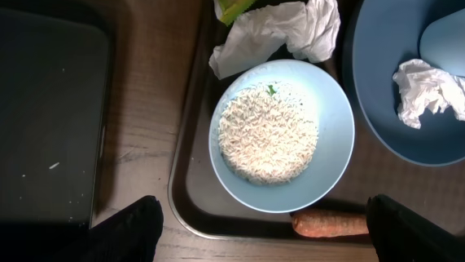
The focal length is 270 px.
Input: How long is a straight line from the fingertips to the carrot at (318, 224)?
Output: 175mm from the fingertips.
Input: From the camera, how far is the white tissue at (433, 90)?
Output: It's roughly 252mm from the lens.
Input: Is the gripper to the left of the white tissue at (433, 90) in the image? Return a boolean.
Output: true
